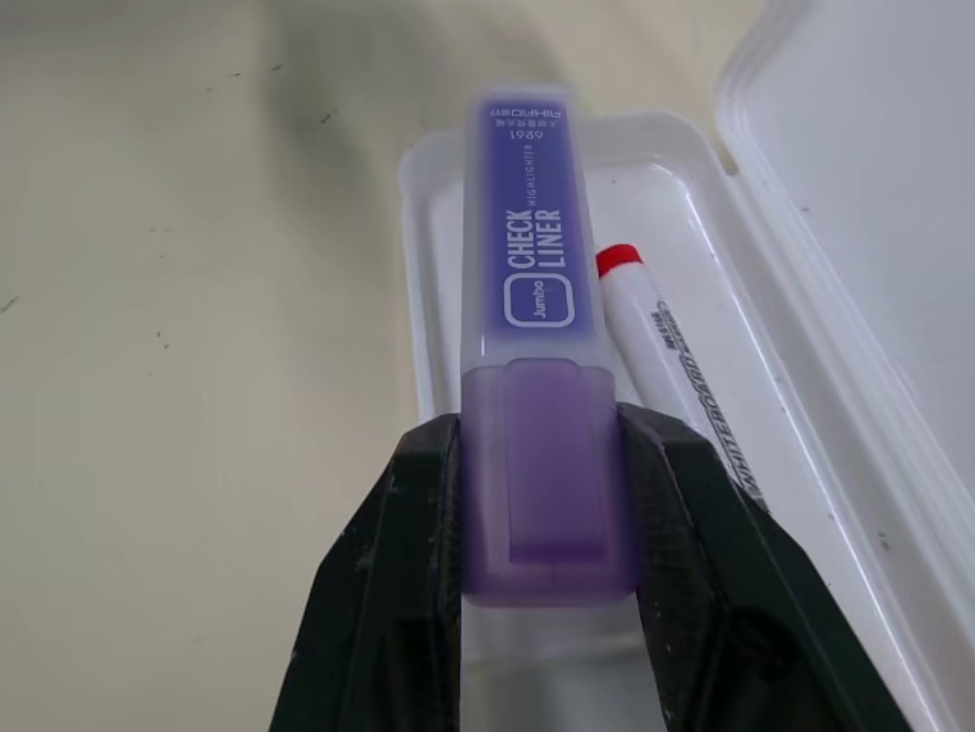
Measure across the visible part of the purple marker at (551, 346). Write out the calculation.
True size ~ 2.4 cm
Endpoints: (462, 347), (607, 346)
Size in the image = sqrt((607 - 462)**2 + (347 - 346)**2) = 145 px
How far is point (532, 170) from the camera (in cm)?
12.2
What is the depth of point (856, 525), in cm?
12.5
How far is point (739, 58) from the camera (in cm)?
17.0
